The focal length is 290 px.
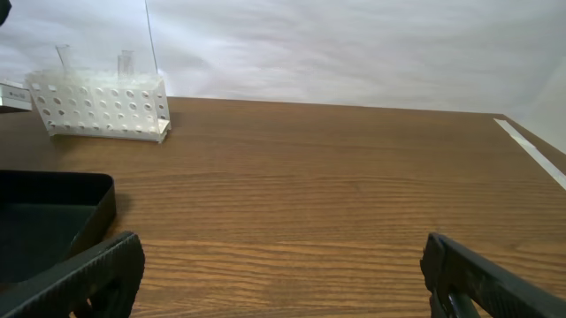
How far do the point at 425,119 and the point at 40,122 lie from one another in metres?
0.724

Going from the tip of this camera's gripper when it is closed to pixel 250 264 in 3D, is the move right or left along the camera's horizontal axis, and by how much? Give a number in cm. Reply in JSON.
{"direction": "left", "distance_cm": 3.1}

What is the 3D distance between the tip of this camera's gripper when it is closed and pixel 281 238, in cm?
22.8

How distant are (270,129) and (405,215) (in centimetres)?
26.9

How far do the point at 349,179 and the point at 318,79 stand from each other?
26.9 cm

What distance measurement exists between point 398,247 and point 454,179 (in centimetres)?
18.8

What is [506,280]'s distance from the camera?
67mm

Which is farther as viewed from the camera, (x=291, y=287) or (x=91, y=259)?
(x=291, y=287)

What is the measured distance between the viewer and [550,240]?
34.8 cm

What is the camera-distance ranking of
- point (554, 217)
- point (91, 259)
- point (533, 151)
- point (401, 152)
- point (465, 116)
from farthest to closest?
point (465, 116) → point (533, 151) → point (401, 152) → point (554, 217) → point (91, 259)

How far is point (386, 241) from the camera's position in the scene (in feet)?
1.073

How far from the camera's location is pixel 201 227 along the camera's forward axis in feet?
1.063

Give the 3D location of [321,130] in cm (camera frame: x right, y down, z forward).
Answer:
(7.3, -5.8, 53.3)

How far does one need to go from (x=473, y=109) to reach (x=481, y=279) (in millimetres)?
712

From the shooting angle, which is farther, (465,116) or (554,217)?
(465,116)

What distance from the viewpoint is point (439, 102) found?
2.092 ft

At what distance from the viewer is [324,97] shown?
623mm

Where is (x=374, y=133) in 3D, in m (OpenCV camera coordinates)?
(0.173, -0.052, 0.538)

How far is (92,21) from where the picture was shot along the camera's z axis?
521 millimetres

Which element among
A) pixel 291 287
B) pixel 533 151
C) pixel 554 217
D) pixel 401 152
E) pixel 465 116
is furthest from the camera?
pixel 465 116

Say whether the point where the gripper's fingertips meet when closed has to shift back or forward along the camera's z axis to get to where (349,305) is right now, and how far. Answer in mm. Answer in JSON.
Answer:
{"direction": "forward", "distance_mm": 162}

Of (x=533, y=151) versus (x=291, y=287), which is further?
(x=533, y=151)

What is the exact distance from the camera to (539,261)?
0.319 m

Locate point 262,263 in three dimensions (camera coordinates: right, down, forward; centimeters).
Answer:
(-1.9, 10.3, 29.1)

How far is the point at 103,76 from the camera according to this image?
43.9 centimetres

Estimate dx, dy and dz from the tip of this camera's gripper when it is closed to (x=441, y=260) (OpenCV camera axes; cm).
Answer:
(4.8, -0.1, -1.3)

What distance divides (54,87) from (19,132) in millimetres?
118
